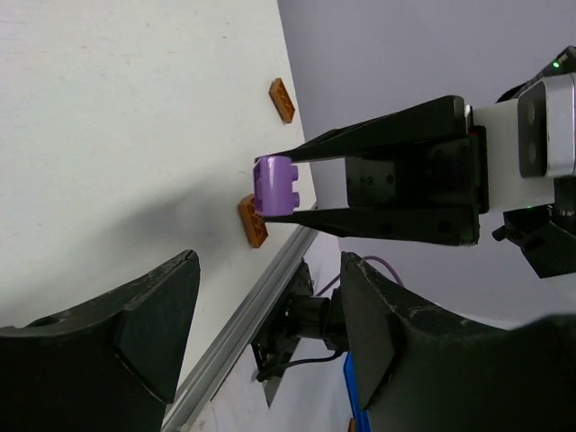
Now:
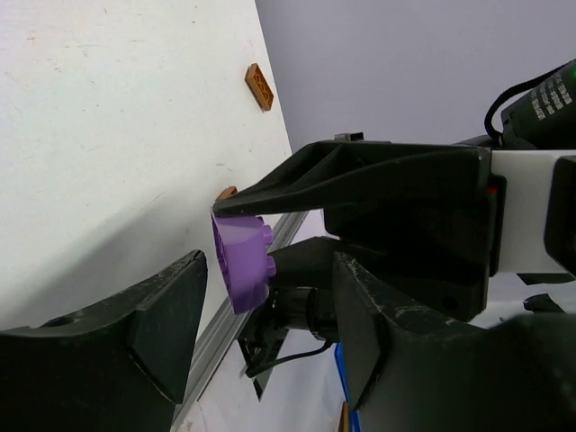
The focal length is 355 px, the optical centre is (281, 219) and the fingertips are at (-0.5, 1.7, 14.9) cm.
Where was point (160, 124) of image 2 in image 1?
[190, 130]
